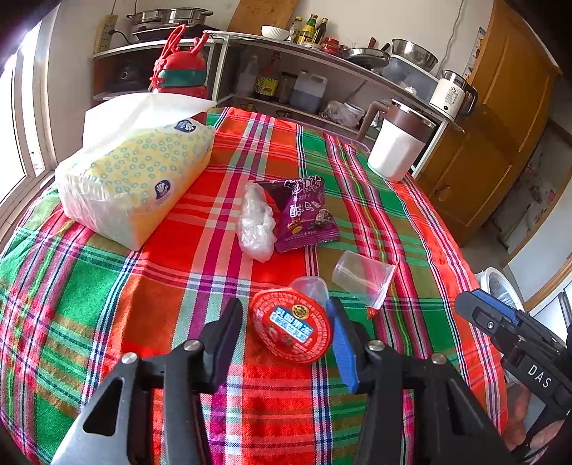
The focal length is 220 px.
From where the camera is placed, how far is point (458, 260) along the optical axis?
0.246 metres

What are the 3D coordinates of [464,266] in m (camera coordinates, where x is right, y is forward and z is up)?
(0.268, 0.242, -0.030)

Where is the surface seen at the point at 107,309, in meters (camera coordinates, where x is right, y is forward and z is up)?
(-0.107, 0.099, -0.039)

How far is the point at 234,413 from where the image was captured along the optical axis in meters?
0.089

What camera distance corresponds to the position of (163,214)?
5.94 inches

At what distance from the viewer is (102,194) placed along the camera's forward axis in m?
0.098

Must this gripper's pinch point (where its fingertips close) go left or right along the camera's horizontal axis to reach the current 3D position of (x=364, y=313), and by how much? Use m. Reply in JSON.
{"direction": "right", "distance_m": 0.062}

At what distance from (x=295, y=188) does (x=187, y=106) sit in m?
0.127

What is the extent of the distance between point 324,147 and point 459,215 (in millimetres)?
1397

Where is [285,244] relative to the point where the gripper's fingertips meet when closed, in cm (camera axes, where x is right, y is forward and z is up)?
(0.2, 3.6, 3.6)

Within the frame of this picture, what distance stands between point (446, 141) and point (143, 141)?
4.257 feet

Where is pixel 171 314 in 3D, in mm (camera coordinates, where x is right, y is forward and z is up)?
(-66, 115, -41)

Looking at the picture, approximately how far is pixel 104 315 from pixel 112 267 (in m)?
0.036

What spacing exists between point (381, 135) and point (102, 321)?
41.6 cm

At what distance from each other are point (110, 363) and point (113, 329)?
0.069 feet

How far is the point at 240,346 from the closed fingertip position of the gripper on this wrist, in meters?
0.036

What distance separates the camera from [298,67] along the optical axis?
34.20 inches

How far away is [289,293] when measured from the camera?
0.105 meters

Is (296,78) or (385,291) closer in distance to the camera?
(385,291)

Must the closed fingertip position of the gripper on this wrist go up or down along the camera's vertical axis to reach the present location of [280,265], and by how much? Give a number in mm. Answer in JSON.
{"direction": "up", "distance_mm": 20}

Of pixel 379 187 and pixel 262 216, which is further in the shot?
pixel 379 187

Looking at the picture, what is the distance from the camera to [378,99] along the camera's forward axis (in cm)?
98.7

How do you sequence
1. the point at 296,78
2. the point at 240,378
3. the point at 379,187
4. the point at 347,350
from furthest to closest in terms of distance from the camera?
the point at 296,78, the point at 379,187, the point at 240,378, the point at 347,350

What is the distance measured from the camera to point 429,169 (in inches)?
38.56

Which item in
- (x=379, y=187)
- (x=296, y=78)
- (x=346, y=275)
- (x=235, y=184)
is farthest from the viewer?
(x=296, y=78)

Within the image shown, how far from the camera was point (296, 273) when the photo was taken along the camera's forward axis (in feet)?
0.529

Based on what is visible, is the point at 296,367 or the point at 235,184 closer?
the point at 296,367
